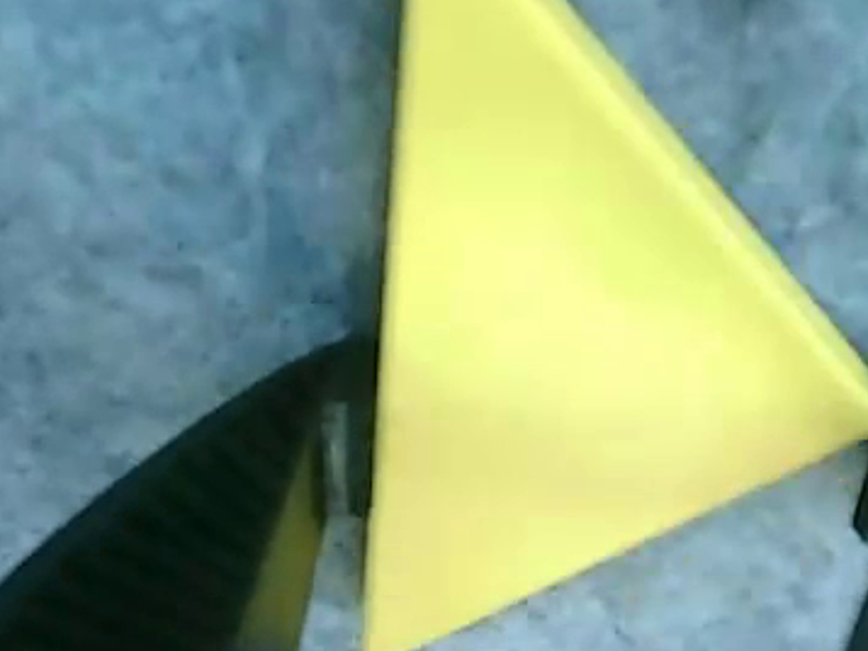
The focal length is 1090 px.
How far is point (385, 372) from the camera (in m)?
0.10
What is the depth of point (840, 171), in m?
0.10
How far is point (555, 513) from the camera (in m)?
0.11
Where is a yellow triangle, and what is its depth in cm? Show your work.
Location: (609, 363)
Endpoints: (389, 259), (799, 285)
Span in pixels = √((799 − 389)² + (285 − 259)²) = 411 px
Physical span ≈ 3.8 cm
Distance from the camera = focal length × physical span / span in pixels = 1090 × 3.8 / 411 = 10.1 cm
